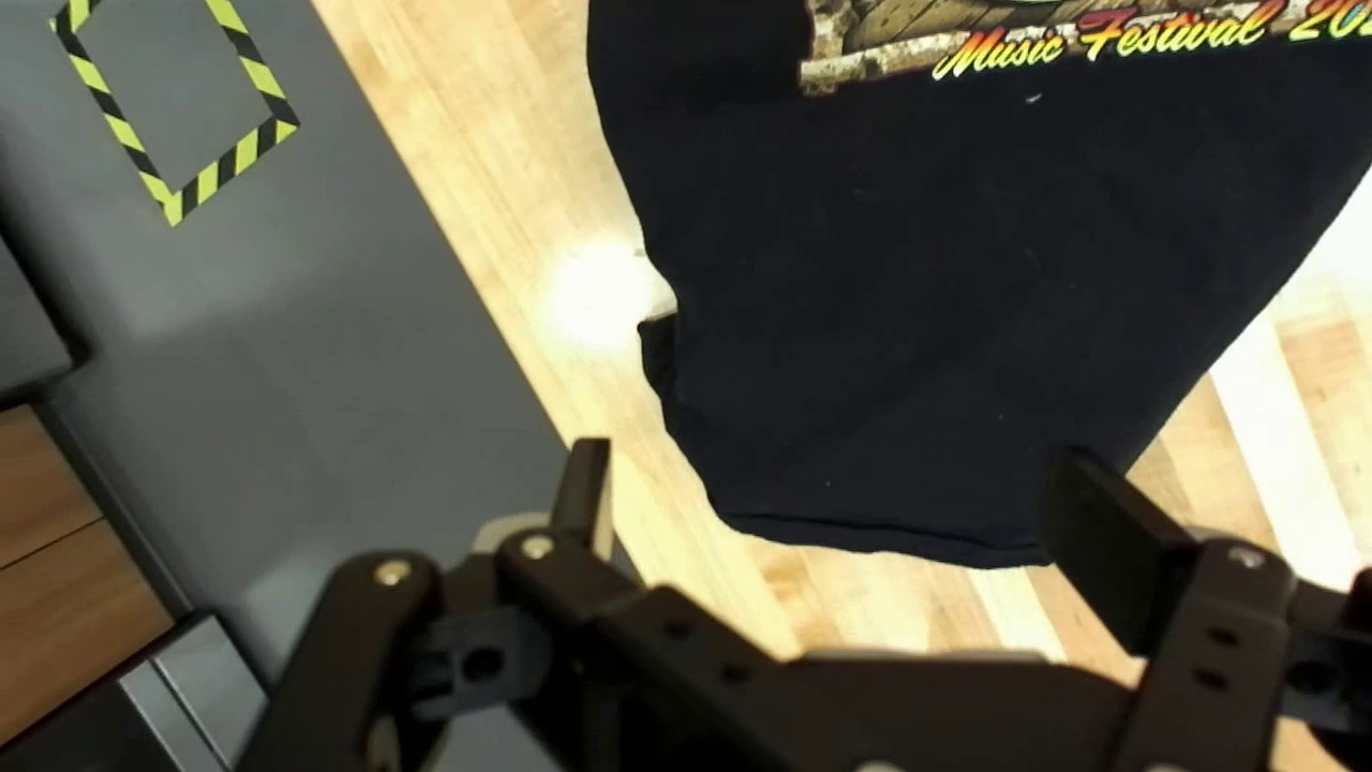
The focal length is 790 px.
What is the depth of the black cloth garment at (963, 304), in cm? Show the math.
Real size: about 21.9 cm
Endpoints: (945, 560), (981, 73)
Size in pixels = sqrt((981 - 945)^2 + (560 - 73)^2) = 488 px
Depth = focal length * real size / size in pixels = 790 * 21.9 / 488 = 35.5 cm
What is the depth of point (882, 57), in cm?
30.6
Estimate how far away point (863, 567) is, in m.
0.422
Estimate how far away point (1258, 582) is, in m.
0.109
